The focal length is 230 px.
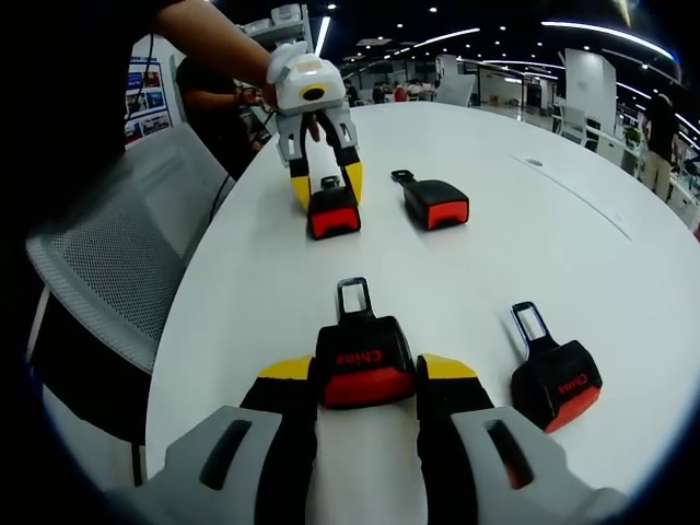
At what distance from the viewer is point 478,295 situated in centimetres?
15.2

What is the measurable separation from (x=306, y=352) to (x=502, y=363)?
0.125m

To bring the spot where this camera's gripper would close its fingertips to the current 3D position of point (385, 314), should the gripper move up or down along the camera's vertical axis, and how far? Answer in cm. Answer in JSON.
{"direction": "up", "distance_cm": 2.3}

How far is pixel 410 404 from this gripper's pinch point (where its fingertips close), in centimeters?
3.7

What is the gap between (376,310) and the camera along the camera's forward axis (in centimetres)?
15.8

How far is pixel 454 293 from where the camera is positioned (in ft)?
0.517

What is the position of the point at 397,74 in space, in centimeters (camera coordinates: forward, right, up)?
(503.4, 115.7, 521.4)

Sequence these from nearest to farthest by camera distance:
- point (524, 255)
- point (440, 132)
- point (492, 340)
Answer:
point (492, 340)
point (524, 255)
point (440, 132)

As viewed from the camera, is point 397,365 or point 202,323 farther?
point 202,323

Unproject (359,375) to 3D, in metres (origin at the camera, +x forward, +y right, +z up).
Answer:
(0.100, 0.001, -0.056)

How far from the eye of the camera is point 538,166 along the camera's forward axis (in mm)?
332

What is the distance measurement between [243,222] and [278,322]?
194 mm

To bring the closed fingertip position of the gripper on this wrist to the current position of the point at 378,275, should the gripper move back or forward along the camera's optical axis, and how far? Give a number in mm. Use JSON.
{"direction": "forward", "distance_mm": 58}

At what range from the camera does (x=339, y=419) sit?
10.4 centimetres

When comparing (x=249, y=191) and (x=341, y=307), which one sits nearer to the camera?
(x=341, y=307)

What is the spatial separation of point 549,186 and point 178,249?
59.1 centimetres

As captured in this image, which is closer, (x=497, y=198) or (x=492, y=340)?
(x=492, y=340)

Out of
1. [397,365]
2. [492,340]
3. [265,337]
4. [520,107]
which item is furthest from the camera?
[520,107]

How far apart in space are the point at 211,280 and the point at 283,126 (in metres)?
0.195

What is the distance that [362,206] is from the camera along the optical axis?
0.896ft

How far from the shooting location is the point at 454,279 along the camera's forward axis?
0.167 m

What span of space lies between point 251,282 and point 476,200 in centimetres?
26.6

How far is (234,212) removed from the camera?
32.9 centimetres

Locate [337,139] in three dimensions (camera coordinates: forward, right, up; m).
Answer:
(0.254, -0.024, 0.142)

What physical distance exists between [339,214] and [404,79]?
710.0 cm

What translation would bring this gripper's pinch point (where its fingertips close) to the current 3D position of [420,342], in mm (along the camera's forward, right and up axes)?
(8, 35, 8)

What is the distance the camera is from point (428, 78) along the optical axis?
4.801m
